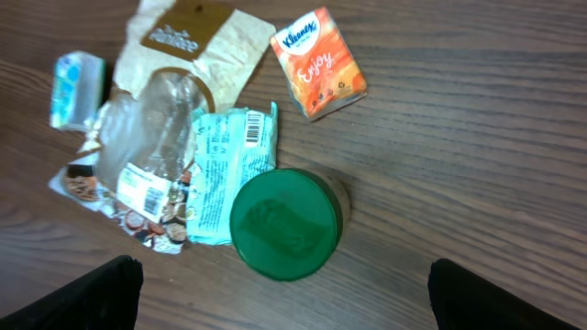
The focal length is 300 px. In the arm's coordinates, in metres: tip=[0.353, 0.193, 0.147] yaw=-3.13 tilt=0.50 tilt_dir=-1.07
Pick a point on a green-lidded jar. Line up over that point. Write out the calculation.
Green-lidded jar: at (285, 223)
Spot straight below the gripper: (324, 227)
Offset right in the picture ≈ -0.022 m
Offset up in the picture ≈ 0.001 m
Picture right, in the arm's axes = (cos(yaw), sin(yaw)) = (cos(-3.13), sin(-3.13)) = (-1.000, -0.012)
Picture up, in the arm's axes = (-sin(yaw), cos(yaw)) = (0.012, -1.000)
Move = offset right × picture right + offset up × picture up = -0.022 × (-1.000, -0.012) + 0.001 × (0.012, -1.000) = (0.022, -0.001) m
New position = tip + move = (0.353, 0.193) + (0.022, -0.001) = (0.375, 0.192) m
Distance to move = √(0.022² + (-0.001)²) = 0.022 m
Lined up before the move (within 0.02 m)? 0.022 ≥ 0.02, so no
